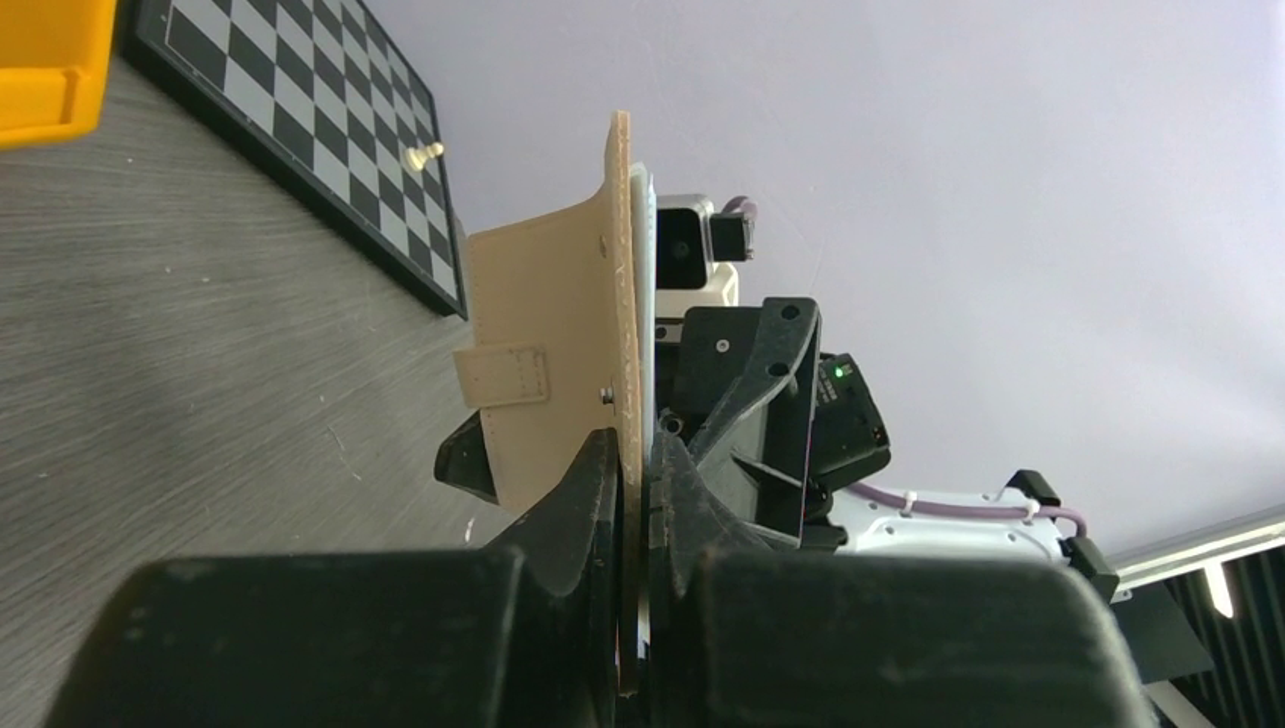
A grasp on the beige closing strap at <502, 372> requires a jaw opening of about 18 mm.
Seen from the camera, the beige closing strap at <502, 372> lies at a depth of 197 mm.
